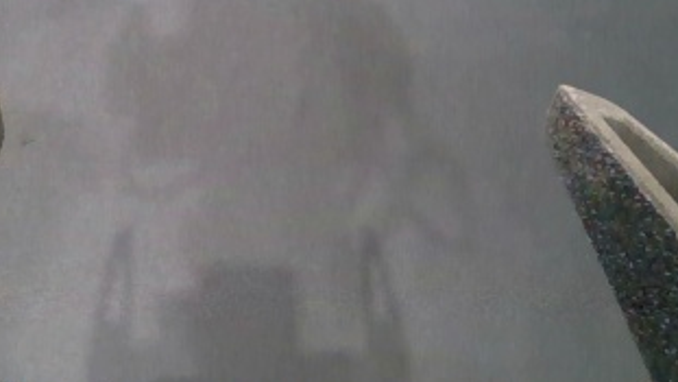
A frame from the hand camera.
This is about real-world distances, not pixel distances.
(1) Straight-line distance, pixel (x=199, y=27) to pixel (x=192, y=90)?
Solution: 29 millimetres
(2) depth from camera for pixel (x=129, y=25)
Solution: 300 millimetres
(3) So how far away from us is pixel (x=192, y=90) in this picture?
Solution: 303 millimetres
